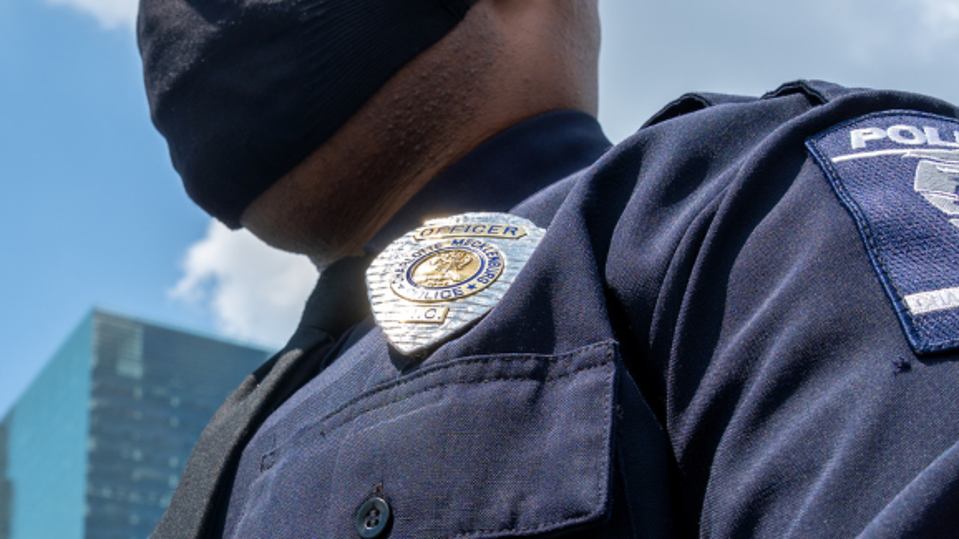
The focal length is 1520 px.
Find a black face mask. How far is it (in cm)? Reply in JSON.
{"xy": [286, 38], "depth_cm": 66.1}
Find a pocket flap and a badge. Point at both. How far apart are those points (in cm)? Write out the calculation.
Pocket flap: at (430, 468), depth ≈ 45.4 cm
Badge: at (447, 276), depth ≈ 51.7 cm
Offset across the image ≈ 5.4 cm
Depth offset = 51.7 − 45.4 = 6.3 cm
Distance = √(offset across the image² + depth offset²) = √(5.4² + 6.3²) = 8.3 cm
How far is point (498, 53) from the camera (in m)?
0.68
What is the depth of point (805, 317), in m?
0.41
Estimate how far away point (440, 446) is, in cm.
45.6
